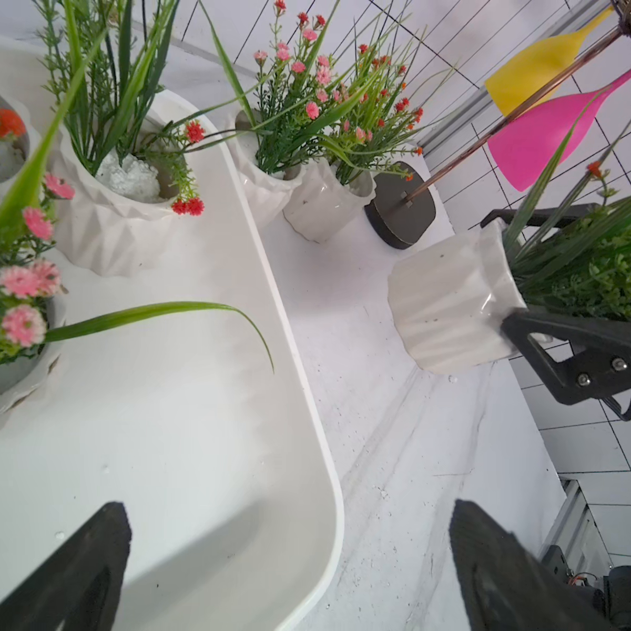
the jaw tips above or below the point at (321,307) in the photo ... below
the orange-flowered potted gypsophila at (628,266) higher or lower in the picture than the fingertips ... higher
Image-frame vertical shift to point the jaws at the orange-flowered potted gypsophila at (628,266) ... up
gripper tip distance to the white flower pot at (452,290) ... 0.190 m
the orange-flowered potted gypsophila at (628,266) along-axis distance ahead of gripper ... 0.122 m
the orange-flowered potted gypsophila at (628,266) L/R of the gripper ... right
